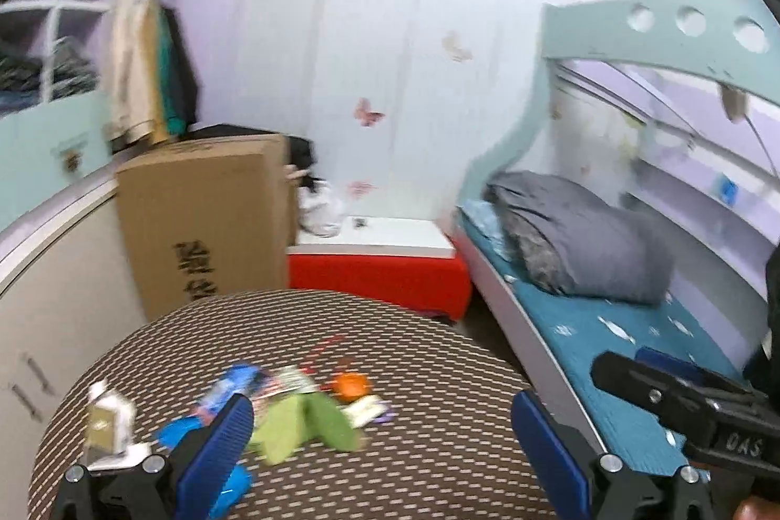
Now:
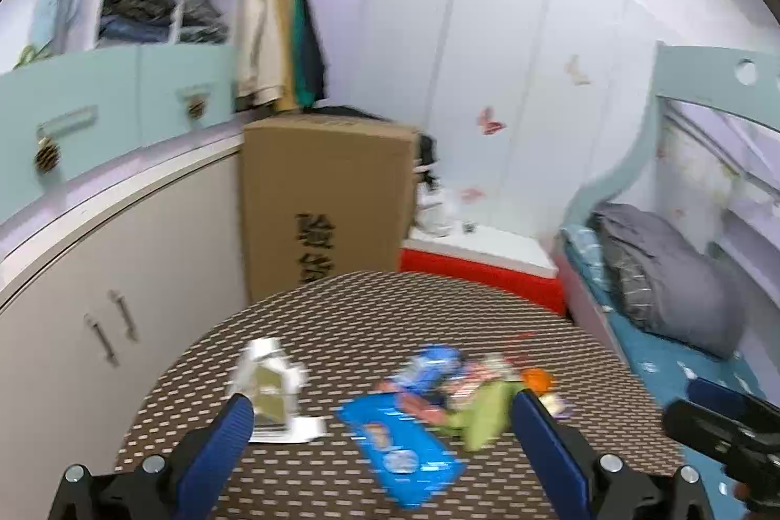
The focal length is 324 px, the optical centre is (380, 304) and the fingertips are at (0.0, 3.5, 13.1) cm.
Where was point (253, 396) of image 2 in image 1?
[89, 431]
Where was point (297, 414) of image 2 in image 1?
[132, 442]
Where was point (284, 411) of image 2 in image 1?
[117, 441]
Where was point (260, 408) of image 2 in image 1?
[92, 441]
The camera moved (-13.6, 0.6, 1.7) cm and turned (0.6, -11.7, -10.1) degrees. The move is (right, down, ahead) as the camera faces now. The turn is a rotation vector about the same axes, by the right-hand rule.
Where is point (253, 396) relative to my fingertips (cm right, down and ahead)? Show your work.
Same point in image 1: (89, 431)
Lens distortion: too large to triangulate
Estimated depth ≈ 20.3 cm
Right of the camera ≈ -8.7 cm
Down from the camera ≈ 6.3 cm
From the fingertips = (right, down, depth) − fingertips = (-8.7, 6.3, 20.3) − (0.0, 3.5, 13.1) = (-8.7, 2.8, 7.2) cm
Between the fingers? no
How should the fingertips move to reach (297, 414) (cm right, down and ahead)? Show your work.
Same point in image 1: (132, 442)
Lens distortion: too large to triangulate
Estimated depth ≈ 24.5 cm
Right of the camera ≈ -6.7 cm
Down from the camera ≈ 8.9 cm
From the fingertips = (right, down, depth) − fingertips = (-6.7, 8.9, 24.5) − (0.0, 3.5, 13.1) = (-6.7, 5.4, 11.4) cm
Between the fingers? no
